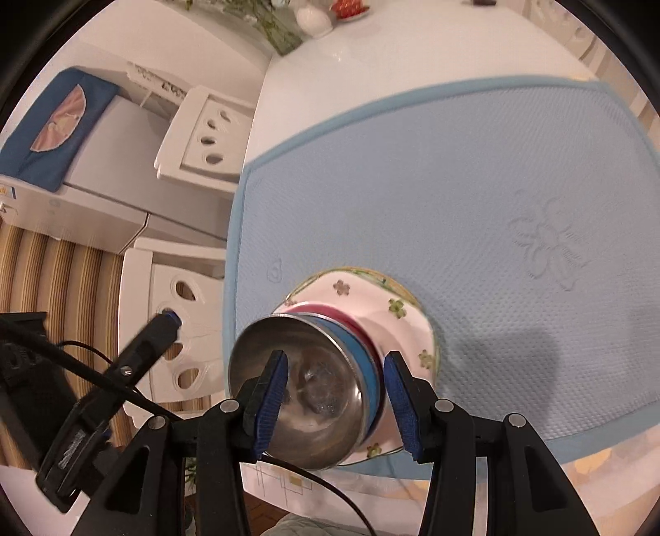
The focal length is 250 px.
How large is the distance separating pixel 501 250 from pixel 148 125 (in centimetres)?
124.5

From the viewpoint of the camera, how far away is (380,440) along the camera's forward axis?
0.192 metres

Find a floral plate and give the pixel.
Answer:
(395, 305)

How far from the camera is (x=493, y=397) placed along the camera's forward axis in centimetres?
19.7

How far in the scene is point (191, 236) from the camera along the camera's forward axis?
935 mm

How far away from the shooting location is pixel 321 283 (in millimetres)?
259

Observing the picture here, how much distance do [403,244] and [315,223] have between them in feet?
0.410

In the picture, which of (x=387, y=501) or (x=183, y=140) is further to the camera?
(x=183, y=140)

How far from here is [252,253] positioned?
0.385 m

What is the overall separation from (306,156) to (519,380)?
41.3 centimetres

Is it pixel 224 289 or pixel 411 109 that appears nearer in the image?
pixel 411 109

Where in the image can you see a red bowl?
[325, 309]

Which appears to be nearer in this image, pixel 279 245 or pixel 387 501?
pixel 387 501

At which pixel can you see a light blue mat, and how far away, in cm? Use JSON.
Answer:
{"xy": [453, 185], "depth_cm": 24.8}

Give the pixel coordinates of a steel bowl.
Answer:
(313, 396)

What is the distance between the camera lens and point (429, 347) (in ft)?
0.668

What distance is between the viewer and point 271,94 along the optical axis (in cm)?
49.7

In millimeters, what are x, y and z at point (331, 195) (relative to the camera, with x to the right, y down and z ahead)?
(-1, -131, 327)

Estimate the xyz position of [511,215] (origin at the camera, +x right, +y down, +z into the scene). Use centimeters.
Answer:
(19.0, -8.2, 21.2)

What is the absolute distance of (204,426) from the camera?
0.065 m

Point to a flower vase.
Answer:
(313, 18)

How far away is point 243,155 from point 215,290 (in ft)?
1.155

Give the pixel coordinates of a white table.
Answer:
(330,62)
